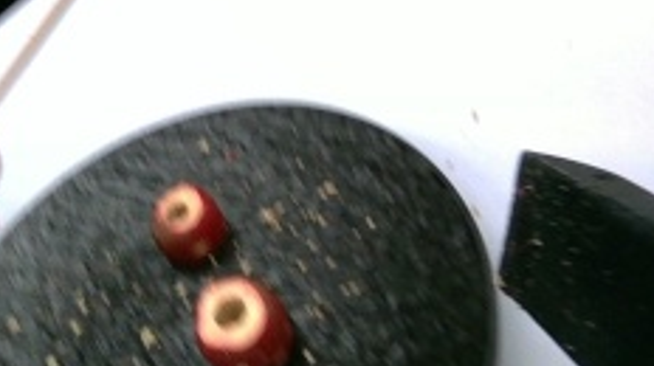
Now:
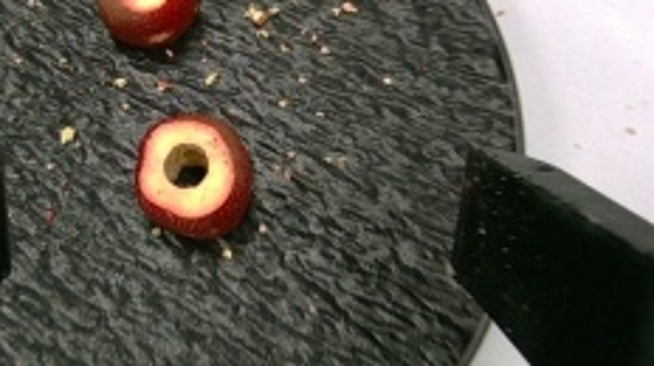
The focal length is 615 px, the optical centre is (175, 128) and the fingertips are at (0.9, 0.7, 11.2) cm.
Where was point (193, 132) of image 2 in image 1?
[231, 287]
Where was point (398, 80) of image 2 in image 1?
[379, 221]
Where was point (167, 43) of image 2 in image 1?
[208, 250]
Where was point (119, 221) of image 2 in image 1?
out of view
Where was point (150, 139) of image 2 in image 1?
[200, 302]
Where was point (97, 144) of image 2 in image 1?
[172, 339]
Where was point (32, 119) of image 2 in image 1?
[121, 336]
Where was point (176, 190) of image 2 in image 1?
[225, 332]
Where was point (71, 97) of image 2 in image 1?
[147, 311]
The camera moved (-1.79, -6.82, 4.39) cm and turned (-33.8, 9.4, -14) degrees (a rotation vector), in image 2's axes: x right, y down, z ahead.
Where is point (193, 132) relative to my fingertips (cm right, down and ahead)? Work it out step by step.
Same point in image 1: (231, 287)
Lens distortion: small
Without the rotation = (231, 287) rotated by (33.8, -9.4, 14) degrees = (133, -88)
Shift in y = -88 - 132 = -220 px
Pixels from centre = -88 - 128 = -216 px
Depth = (focal length * move down - pixels from centre * move ahead) / shift = (615 * (-6.82) - (-216) * 4.39) / (-220) = (-4194.3 - (-948.24)) / (-220) = -3246.06 / (-220) = 14.8 cm
Right of the camera = (x - centre x) * depth / focal length = (193 - 175) * 14.8 / 615 = 0.4 cm
Down from the camera = (y - centre y) * depth / focal length = (132 - 128) * 14.8 / 615 = 0.1 cm
Offset = (right, down, depth) - fingertips = (0.4, 0.1, 14.8) - (0.9, 0.7, 11.2) = (-0.5, -0.6, 3.6) cm
Would the fingertips close on that exact spot? no
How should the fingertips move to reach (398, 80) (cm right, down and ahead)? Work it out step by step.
Same point in image 1: (379, 221)
Lens distortion: small
Without the rotation = (379, 221) rotated by (33.8, -9.4, 14) degrees = (297, -116)
Shift in y = -116 - 80 = -196 px
Pixels from centre = -116 - 128 = -244 px
Depth = (focal length * move down - pixels from centre * move ahead) / shift = (615 * (-6.82) - (-244) * 4.39) / (-196) = (-4194.3 - (-1071.16)) / (-196) = -3123.14 / (-196) = 15.9 cm
Right of the camera = (x - centre x) * depth / focal length = (398 - 175) * 15.9 / 615 = 5.8 cm
Down from the camera = (y - centre y) * depth / focal length = (80 - 128) * 15.9 / 615 = -1.2 cm
Offset = (right, down, depth) - fingertips = (5.8, -1.2, 15.9) - (0.9, 0.7, 11.2) = (4.9, -1.9, 4.7) cm
Would the fingertips close on that exact spot? no
